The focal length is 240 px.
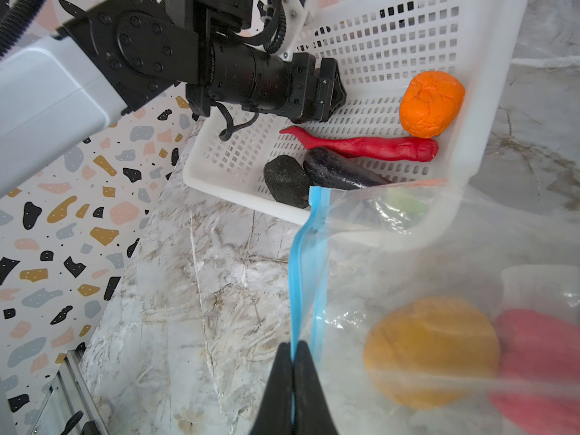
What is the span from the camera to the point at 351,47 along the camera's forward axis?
0.322 meters

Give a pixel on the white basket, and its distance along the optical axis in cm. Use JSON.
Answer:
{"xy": [492, 94], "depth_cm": 16.1}

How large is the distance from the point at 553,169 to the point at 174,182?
63.7 centimetres

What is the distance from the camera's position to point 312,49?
356mm

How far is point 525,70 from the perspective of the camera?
25.6cm

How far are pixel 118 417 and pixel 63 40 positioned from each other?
49.0 centimetres

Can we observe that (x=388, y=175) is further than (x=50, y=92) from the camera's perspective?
Yes

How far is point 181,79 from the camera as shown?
0.191 meters

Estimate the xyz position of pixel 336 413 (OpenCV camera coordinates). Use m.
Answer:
(0.042, 0.167, 0.223)

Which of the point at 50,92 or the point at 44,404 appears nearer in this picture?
the point at 50,92

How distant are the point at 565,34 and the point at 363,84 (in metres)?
0.208

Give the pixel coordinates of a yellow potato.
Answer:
(433, 350)

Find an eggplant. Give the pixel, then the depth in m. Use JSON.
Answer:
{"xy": [338, 171], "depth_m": 0.285}

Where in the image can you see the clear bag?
[478,245]

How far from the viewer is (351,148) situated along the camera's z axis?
313mm

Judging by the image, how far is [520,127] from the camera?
0.785 ft

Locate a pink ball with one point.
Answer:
(560,369)

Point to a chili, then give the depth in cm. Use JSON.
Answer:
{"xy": [364, 145], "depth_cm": 30.2}

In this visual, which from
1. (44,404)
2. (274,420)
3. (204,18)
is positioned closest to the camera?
(274,420)

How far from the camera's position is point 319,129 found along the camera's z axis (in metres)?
0.385

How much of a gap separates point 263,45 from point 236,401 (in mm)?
380

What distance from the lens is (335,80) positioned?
0.986ft

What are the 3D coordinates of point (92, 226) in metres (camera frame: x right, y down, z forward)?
(-0.455, 0.019, 0.569)
